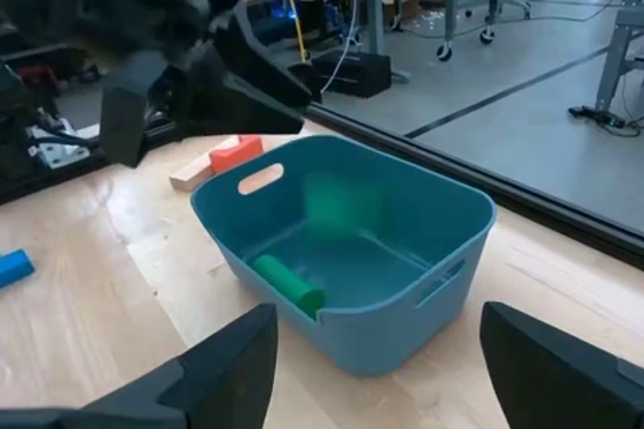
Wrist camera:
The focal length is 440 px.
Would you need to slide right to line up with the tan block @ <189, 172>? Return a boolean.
False
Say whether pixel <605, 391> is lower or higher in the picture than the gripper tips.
Pixel <605, 391> is lower in the picture.
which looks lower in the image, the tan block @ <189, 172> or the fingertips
In the image, the fingertips appear lower than the tan block @ <189, 172>.
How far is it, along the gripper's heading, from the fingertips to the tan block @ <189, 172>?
I'd say 402 millimetres.
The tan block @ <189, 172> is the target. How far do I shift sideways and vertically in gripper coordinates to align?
You'd move 179 millimetres to the left and 42 millimetres down.
